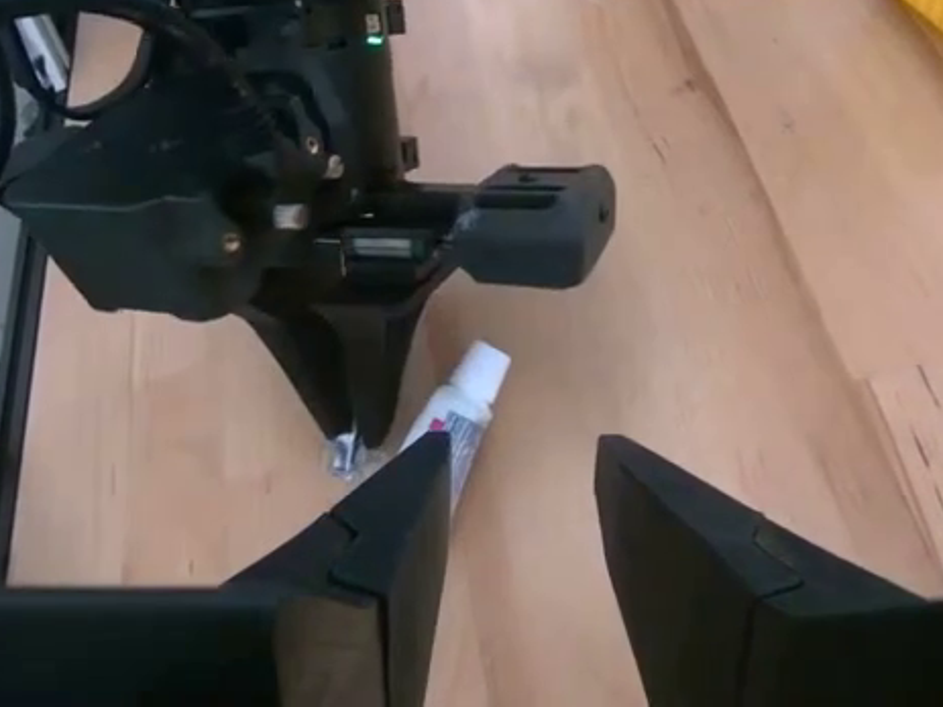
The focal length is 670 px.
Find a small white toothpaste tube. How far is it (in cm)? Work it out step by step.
Location: (459, 410)
Edges: (425, 410), (484, 433)
Span in pixels = sqrt((484 - 425)^2 + (433 - 410)^2) = 63 px
True span ≈ 2.2 cm
Distance from the camera = focal length * true span / span in pixels = 670 * 2.2 / 63 = 23.4 cm
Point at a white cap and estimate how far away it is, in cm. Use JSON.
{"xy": [485, 363], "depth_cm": 24.4}
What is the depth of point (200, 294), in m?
0.154
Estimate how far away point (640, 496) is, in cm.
8.5
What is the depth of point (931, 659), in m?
0.040
